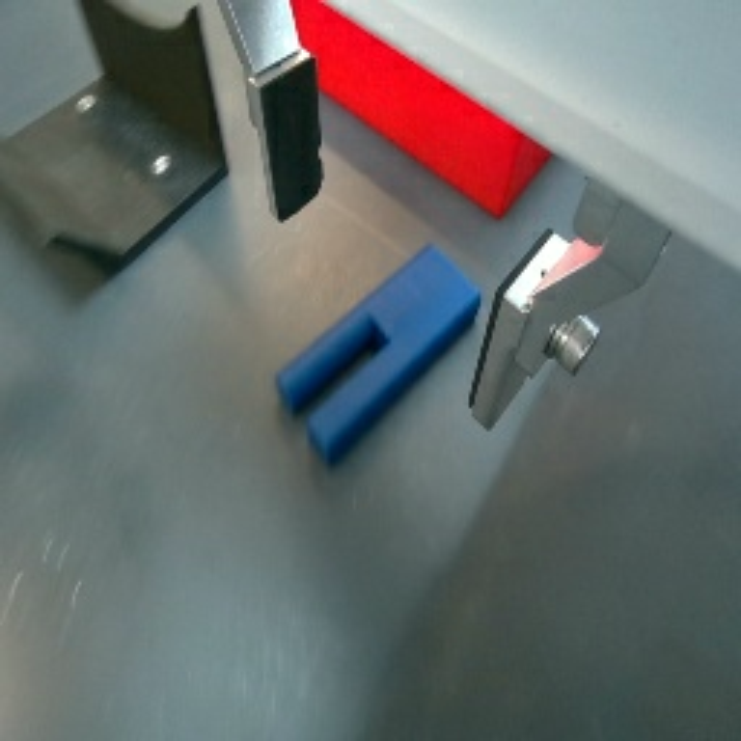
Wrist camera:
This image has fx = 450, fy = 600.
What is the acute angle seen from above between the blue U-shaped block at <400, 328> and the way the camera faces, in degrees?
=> 45
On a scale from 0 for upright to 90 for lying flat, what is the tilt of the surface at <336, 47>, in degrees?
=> 0
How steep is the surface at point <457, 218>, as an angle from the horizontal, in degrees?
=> 0
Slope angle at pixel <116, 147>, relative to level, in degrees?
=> 1
